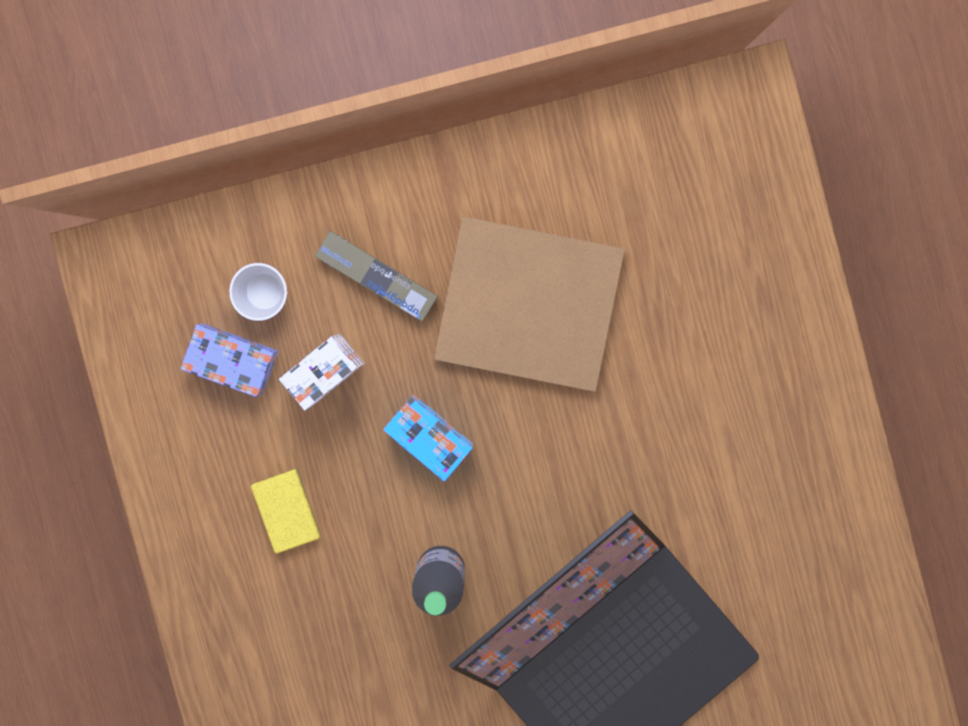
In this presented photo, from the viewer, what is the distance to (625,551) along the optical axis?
2637 mm

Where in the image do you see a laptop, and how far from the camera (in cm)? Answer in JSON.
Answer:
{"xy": [612, 640], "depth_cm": 274.1}

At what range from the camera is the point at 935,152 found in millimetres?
3409

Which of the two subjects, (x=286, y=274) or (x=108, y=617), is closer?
(x=286, y=274)

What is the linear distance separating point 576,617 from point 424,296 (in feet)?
1.809

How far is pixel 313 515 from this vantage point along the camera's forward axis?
2742mm

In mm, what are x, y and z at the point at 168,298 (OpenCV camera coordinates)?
(-493, -100, 2732)

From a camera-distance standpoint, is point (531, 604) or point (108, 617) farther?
point (108, 617)

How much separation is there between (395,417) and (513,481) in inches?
8.90

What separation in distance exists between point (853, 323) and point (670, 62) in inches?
24.06

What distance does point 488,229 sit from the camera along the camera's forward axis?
2694mm

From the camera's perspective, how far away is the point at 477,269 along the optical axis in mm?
2697

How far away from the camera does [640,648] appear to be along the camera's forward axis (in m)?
2.741

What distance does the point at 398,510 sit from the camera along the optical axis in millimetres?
2745

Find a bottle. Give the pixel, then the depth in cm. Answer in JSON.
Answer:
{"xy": [439, 581], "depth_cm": 252.2}

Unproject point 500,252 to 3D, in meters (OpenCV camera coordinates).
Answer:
(0.025, -0.170, 2.696)

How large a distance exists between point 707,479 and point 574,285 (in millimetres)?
371

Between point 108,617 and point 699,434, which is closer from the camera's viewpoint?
point 699,434

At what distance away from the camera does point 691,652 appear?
274.1 centimetres
